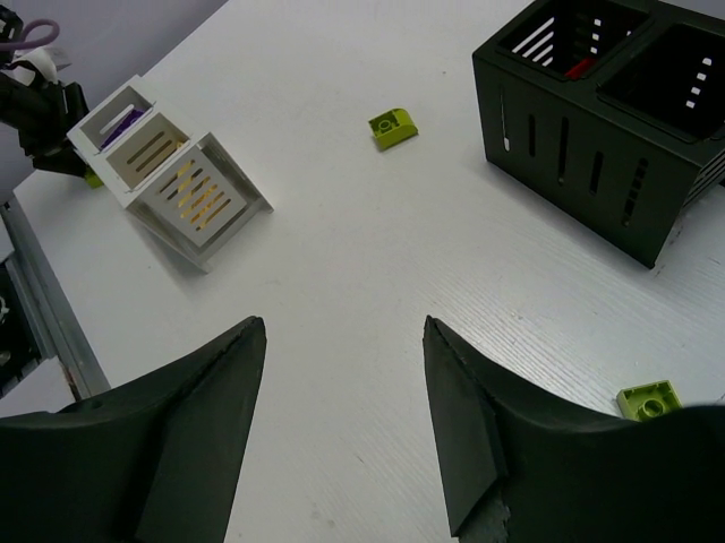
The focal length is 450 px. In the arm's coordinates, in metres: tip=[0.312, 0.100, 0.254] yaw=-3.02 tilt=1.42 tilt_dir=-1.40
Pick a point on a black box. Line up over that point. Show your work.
Black box: pixel (603, 91)
Spot straight below the gripper: (446, 446)
Error right in the image ≈ 0.144 m
Error up in the image ≈ 0.203 m
Image right, in the arm's axes = (cos(yaw), sin(yaw)) = (cos(-3.02), sin(-3.02)) = (-0.993, -0.121)
Image up, in the arm's axes = (-sin(yaw), cos(yaw)) = (0.121, -0.993)
Move = error right × image right + error up × image up = 0.144 × (-0.993, -0.121) + 0.203 × (0.121, -0.993) = (-0.118, -0.219) m
New position = tip + move = (0.312, 0.100) + (-0.118, -0.219) = (0.194, -0.119) m
Distance to move = √((-0.118)² + (-0.219)²) = 0.249 m
Lined up before the move (within 0.02 m)? 0.249 ≥ 0.02, so no
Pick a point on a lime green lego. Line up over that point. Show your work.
Lime green lego: pixel (653, 401)
Spot straight below the gripper: (446, 446)
Error right in the image ≈ 0.146 m
Error up in the image ≈ 0.019 m
Image right, in the arm's axes = (cos(yaw), sin(yaw)) = (cos(-3.02), sin(-3.02)) = (-0.993, -0.121)
Image up, in the arm's axes = (-sin(yaw), cos(yaw)) = (0.121, -0.993)
Move = error right × image right + error up × image up = 0.146 × (-0.993, -0.121) + 0.019 × (0.121, -0.993) = (-0.143, -0.037) m
New position = tip + move = (0.312, 0.100) + (-0.143, -0.037) = (0.169, 0.063) m
Distance to move = √((-0.143)² + (-0.037)²) = 0.148 m
Lined up before the move (within 0.02 m)? 0.148 ≥ 0.02, so no
